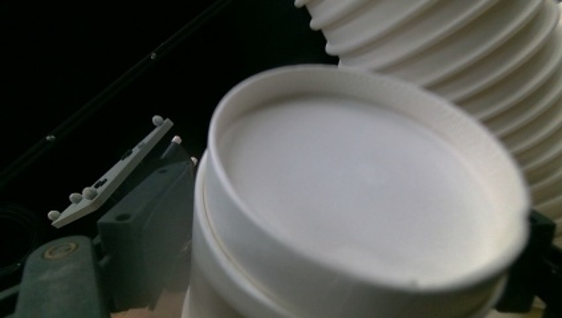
Camera-to-spot at pixel x=493, y=33 range? No need to be exact. Tell me briefly. Approximately 104 millimeters.
Let me check the distance from the spot at pixel x=509, y=149 to the spot at pixel x=131, y=293. No need to be exact. Tell me briefly. Around 128 millimeters.
Could you estimate how far the spot at pixel x=77, y=266 is from the camera? No need to be exact. Tell me briefly. Depth: 59 millimeters.
What distance separates the spot at pixel x=131, y=293 from the camera? No need to be exact. Tell me briefly. Around 69 millimeters.
How far from the camera would you say the spot at pixel x=509, y=149 is? No need to be exact. Tell me briefly. Estimated at 102 millimeters.
the depth at the spot at pixel x=114, y=278? No need to be exact. Tell me briefly. About 69 millimeters from the camera.
